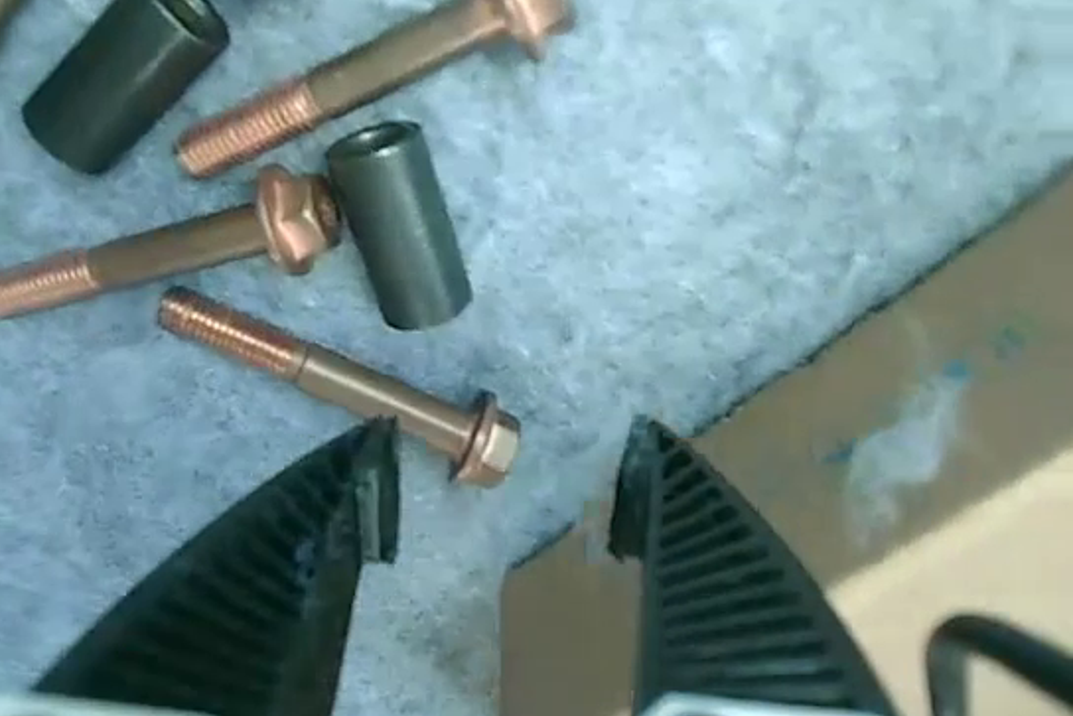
Find the depth of the cardboard box. (in centimeters)
16
Figure out the length of the dark sleeve. (in centimeters)
4
how far apart the dark sleeve at pixel (397, 223) and the cardboard box at pixel (837, 399)
(in centimeters)
9
check: width of the dark sleeve < 0.7cm?
Nope.
